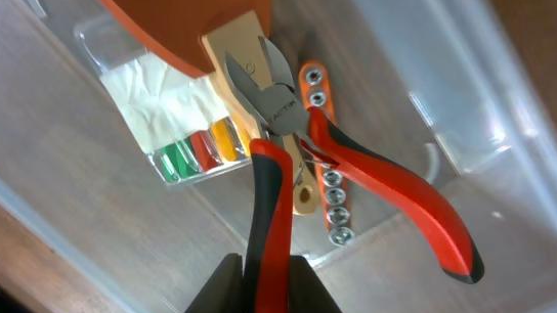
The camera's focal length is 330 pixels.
Query: Say the depth of the point at (302, 244). In mm, please.
Result: 260
Query: Using depth, how far is the point at (159, 236) from the point at (438, 128)? In mm, please.
Result: 221
Query: Is the point at (234, 189) further back in the scene than the point at (257, 70)?
Result: yep
Query: What distance separates the point at (116, 296) from the camera? In mm, please.
Result: 287
Query: How far away does the point at (159, 236) sit from the point where this was shot? In mm, please.
Result: 262
